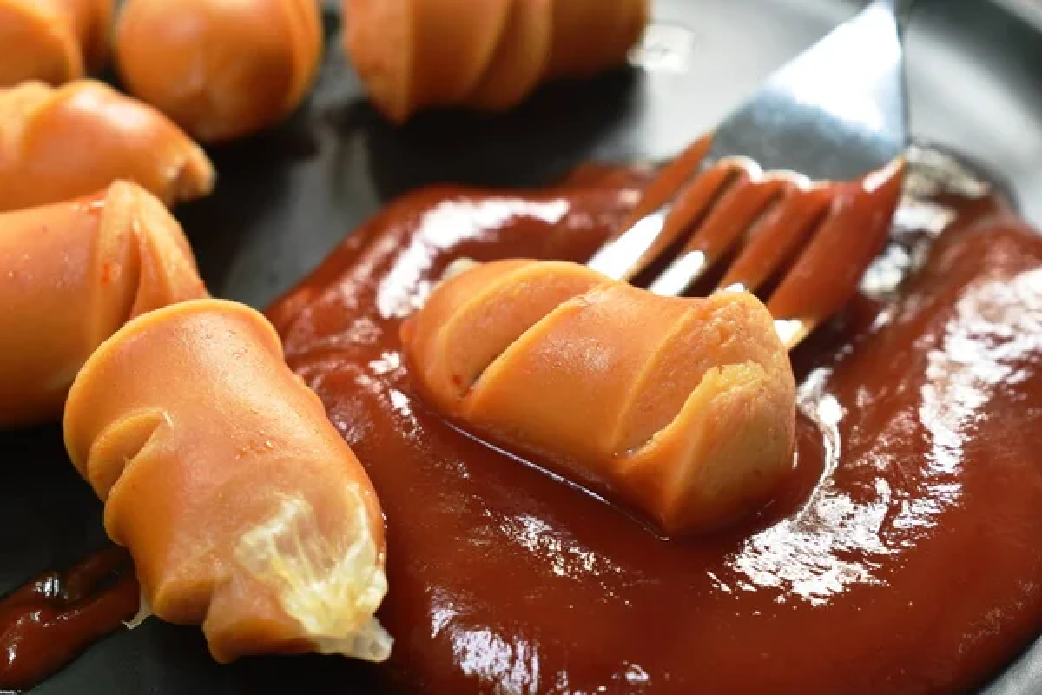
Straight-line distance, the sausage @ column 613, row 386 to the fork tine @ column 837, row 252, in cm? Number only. 4.4
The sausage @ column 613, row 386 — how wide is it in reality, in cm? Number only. 2.1
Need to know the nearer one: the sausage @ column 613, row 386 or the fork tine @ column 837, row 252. sausage
